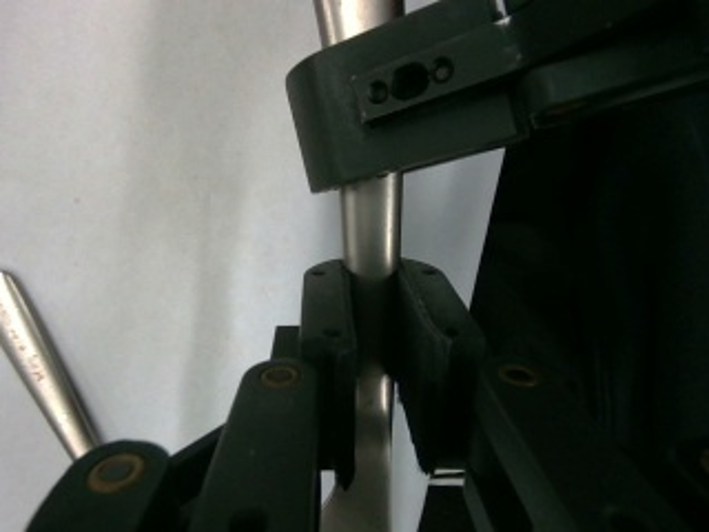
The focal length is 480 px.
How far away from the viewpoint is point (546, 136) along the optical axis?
0.230 meters

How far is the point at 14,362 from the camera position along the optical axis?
15.1 centimetres

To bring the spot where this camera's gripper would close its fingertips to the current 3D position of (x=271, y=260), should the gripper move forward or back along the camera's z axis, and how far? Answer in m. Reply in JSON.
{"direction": "forward", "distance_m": 0.053}

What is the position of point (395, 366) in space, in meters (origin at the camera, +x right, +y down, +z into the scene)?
(0.008, 0.020, 0.095)

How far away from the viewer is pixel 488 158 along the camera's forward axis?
18.2 centimetres

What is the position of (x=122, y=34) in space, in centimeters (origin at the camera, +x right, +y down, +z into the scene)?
(-7.2, -7.2, 14.5)

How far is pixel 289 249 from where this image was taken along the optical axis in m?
0.168

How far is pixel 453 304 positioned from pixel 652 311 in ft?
0.627

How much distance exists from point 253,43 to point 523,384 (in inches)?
5.40

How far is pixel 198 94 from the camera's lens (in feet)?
0.502

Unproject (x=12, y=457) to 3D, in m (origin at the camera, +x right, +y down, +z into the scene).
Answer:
(-0.115, 0.065, 0.155)

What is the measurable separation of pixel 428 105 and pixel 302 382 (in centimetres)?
4.2

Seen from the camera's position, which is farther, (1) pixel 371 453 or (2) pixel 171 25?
(2) pixel 171 25

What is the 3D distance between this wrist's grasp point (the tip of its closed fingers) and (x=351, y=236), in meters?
0.028

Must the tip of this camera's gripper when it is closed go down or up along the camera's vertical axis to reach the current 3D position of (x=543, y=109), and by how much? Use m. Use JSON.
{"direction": "up", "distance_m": 0.031}

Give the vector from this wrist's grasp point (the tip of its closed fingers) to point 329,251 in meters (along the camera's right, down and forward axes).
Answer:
(-0.013, -0.013, 0.058)

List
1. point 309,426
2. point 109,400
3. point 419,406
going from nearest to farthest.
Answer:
point 309,426 < point 419,406 < point 109,400

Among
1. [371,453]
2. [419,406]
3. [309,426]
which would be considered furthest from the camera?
[371,453]

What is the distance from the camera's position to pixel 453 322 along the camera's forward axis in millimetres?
76

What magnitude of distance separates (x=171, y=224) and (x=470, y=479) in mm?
124

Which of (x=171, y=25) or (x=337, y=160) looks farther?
(x=171, y=25)

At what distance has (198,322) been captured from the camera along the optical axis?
6.45 inches

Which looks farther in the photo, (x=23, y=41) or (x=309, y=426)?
(x=23, y=41)

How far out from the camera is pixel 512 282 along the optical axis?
0.246 m

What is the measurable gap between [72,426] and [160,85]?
4.64 inches

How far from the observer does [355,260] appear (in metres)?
0.090

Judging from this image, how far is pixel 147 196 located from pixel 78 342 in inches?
2.13
